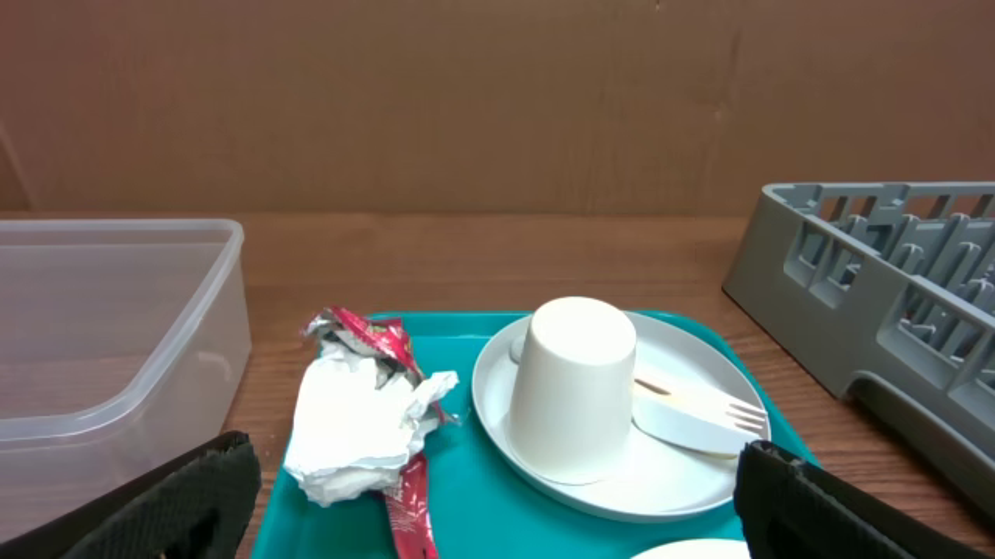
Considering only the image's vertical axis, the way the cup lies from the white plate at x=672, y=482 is up.
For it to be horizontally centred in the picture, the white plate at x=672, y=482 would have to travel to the left.
